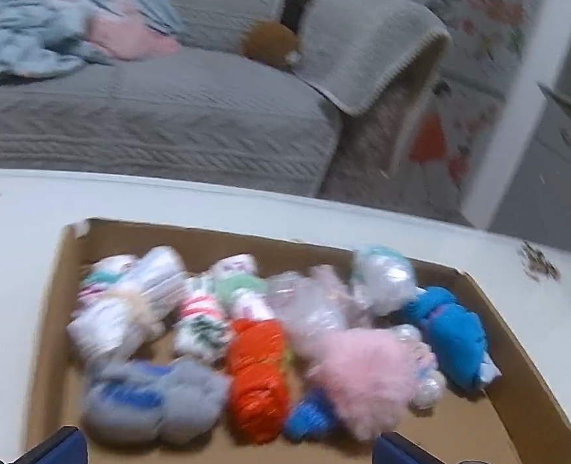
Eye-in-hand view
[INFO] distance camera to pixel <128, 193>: 0.46 metres
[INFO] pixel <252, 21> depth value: 1.54 metres
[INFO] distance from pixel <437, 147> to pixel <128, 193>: 1.38 metres
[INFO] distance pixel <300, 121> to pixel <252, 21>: 0.56 metres
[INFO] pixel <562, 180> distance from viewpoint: 1.39 metres
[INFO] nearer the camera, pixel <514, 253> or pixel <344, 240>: pixel <344, 240>
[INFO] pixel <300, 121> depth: 1.20 metres
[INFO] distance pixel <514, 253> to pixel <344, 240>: 0.28 metres
